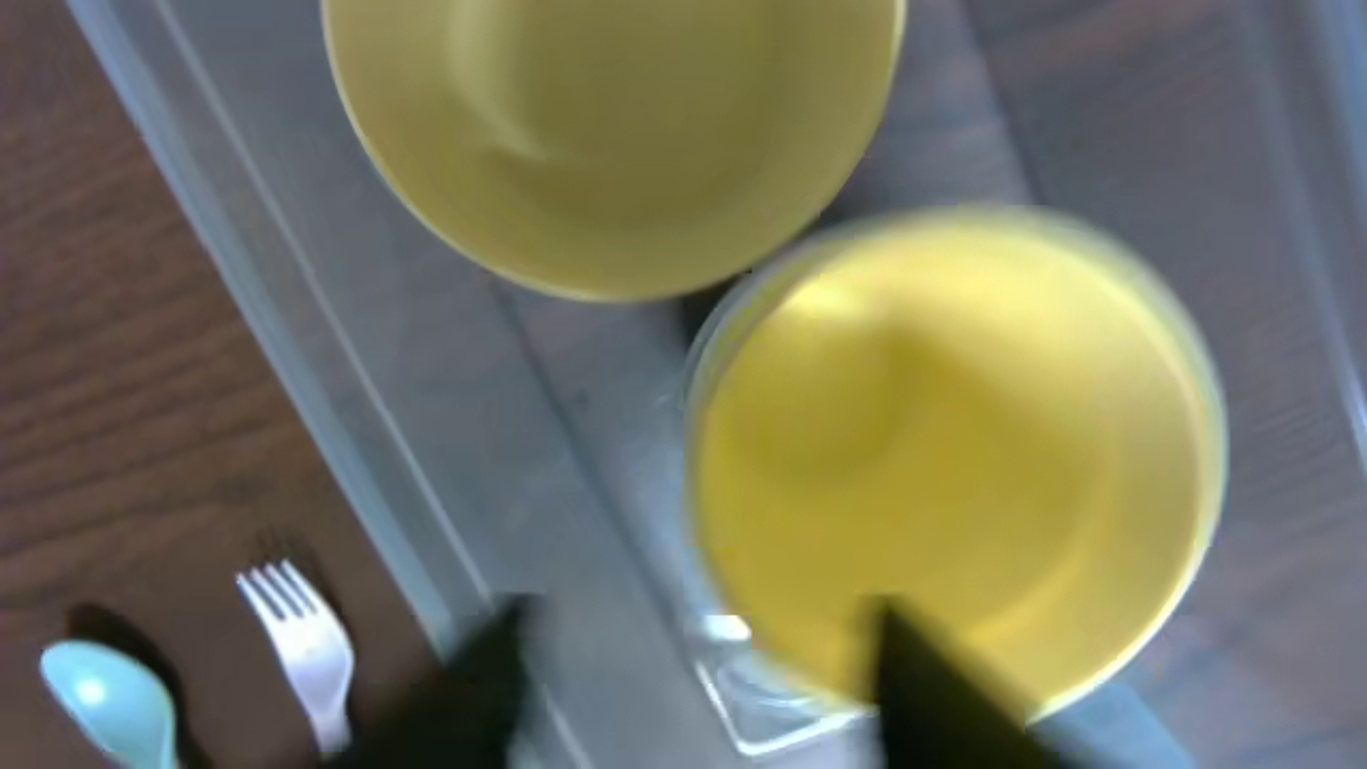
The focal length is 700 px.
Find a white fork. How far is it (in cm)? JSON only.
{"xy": [306, 631], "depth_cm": 23.9}
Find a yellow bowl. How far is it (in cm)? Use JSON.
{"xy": [614, 139], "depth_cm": 18.9}
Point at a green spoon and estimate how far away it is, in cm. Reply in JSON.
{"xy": [112, 695], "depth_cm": 24.0}
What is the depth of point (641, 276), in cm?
15.7
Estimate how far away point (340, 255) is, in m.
0.216
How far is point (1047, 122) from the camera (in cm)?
20.5
